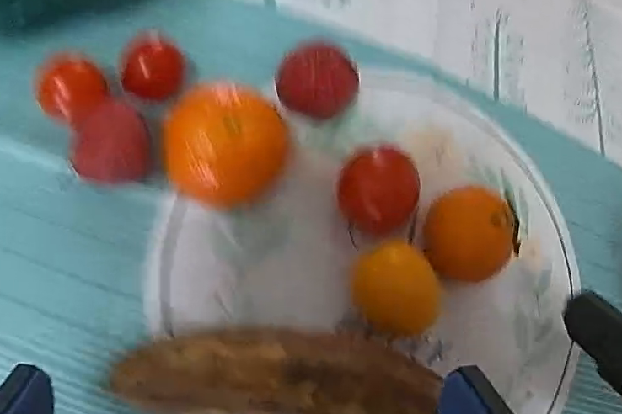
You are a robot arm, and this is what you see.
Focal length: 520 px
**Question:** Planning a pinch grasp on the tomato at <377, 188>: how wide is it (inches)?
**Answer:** Approximately 1.3in

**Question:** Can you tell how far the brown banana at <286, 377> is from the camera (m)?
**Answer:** Approximately 0.157m

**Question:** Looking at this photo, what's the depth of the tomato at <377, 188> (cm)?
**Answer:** Approximately 18.8cm

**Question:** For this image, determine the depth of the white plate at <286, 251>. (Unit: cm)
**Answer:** Approximately 20.2cm

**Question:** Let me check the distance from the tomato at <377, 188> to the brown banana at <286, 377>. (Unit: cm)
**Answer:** Approximately 7.8cm

